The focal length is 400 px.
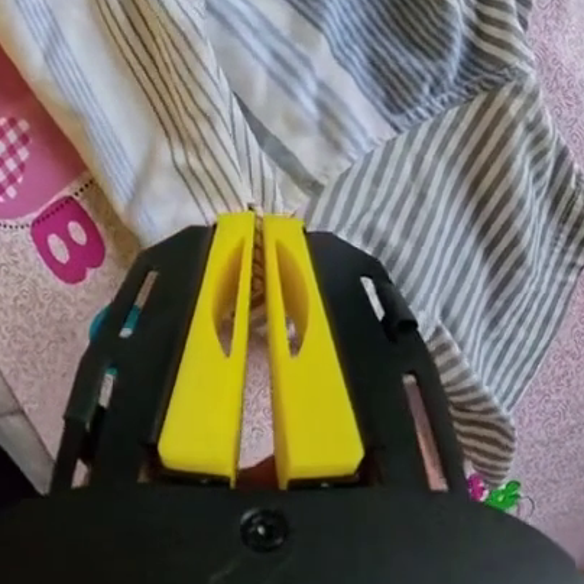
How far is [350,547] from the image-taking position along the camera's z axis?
49 mm

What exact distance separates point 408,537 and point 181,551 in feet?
0.098

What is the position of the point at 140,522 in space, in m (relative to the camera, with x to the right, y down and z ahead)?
(-0.019, 0.032, 0.049)

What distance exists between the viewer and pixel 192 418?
6.8cm

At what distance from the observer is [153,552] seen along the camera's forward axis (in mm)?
46

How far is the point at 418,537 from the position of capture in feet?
0.166

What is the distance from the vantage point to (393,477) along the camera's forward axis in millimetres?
63

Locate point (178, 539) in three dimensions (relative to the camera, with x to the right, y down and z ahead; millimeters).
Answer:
(-14, 33, 48)

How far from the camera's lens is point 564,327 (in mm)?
208

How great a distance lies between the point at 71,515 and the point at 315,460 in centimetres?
3.8

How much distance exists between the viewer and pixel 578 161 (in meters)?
0.183

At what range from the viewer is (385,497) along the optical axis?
55 mm

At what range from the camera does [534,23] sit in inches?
6.31

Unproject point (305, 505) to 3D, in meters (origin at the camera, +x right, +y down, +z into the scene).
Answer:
(0.002, 0.030, 0.053)
